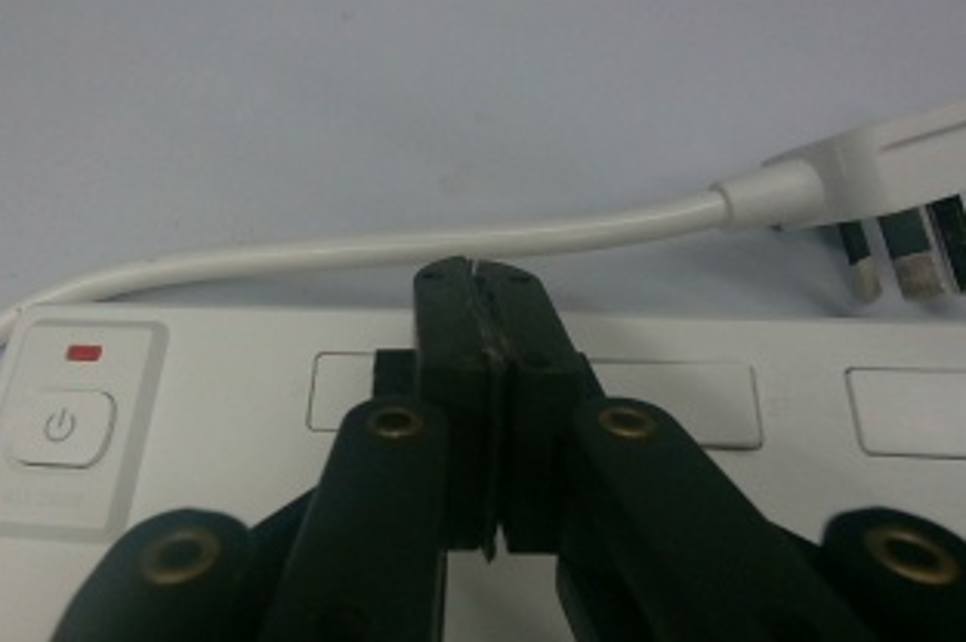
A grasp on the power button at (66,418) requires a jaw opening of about 0.5in.
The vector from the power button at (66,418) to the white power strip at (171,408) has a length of 0.7in.
